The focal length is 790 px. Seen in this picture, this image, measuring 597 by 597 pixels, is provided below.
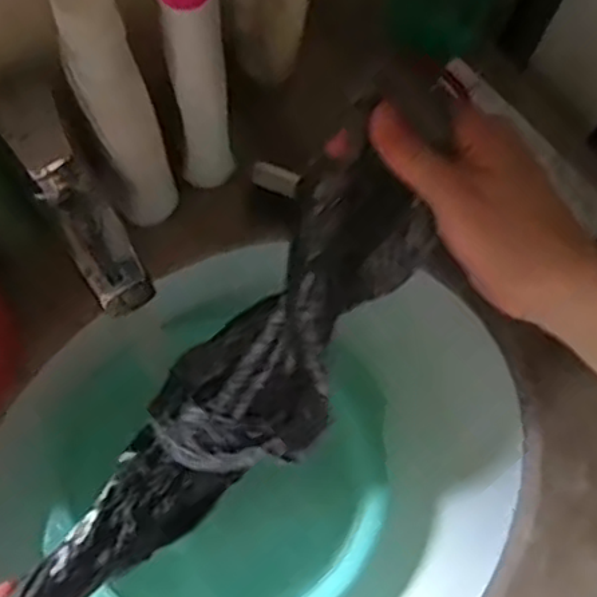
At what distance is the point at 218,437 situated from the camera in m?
0.48

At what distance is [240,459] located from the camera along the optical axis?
0.48m

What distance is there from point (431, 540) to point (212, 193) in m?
0.33

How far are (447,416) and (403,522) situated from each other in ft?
0.38

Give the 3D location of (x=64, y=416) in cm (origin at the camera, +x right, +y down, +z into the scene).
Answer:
(-20.5, 10.4, 69.2)

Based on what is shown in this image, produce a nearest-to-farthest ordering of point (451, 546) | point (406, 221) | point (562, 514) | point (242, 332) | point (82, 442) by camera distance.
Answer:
point (406, 221), point (242, 332), point (562, 514), point (451, 546), point (82, 442)

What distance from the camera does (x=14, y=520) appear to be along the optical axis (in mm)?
654

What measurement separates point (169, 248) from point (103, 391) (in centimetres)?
18.2

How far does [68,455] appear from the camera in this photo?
27.14 inches

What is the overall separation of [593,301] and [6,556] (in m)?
0.51

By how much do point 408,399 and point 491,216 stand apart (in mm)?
379

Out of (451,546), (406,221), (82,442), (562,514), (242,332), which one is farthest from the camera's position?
(82,442)

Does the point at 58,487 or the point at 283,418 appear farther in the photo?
the point at 58,487

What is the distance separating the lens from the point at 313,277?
412mm

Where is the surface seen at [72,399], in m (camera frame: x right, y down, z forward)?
(-0.199, 0.089, 0.696)

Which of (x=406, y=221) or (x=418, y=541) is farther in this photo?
(x=418, y=541)

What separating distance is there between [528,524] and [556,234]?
276mm

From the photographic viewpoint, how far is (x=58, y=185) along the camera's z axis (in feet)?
1.68

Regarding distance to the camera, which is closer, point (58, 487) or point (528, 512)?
point (528, 512)

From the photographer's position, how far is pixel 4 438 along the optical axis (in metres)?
0.67

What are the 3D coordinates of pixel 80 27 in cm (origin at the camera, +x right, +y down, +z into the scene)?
(-11.5, -14.2, 42.3)

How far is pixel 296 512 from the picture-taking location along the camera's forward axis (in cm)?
64.1

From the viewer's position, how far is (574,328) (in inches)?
14.51
